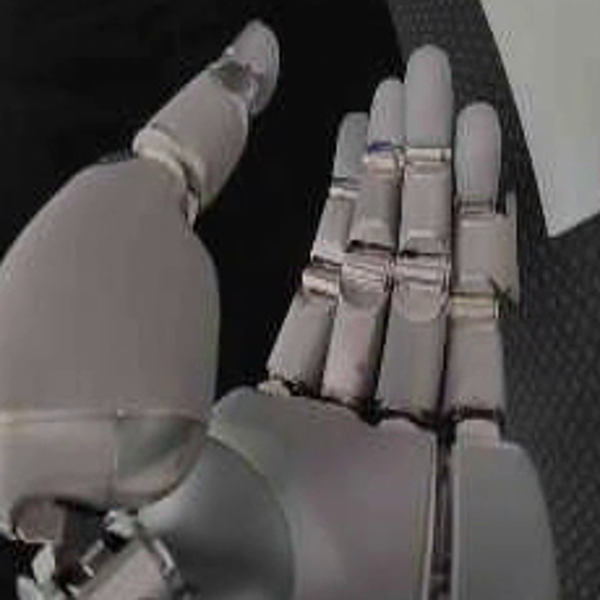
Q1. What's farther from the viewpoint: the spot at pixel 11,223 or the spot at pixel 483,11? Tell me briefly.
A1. Looks like the spot at pixel 11,223.

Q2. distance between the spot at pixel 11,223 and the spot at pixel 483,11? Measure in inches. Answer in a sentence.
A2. I'd say 38.3 in.

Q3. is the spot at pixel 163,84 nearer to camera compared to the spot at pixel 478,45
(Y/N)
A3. N

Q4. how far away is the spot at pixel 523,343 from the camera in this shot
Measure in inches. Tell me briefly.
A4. Close to 8.1 in.

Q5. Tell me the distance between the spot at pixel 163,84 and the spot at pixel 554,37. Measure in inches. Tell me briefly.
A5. Roughly 31.7 in.

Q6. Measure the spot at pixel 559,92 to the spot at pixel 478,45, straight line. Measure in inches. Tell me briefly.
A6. Estimated: 3.3 in.

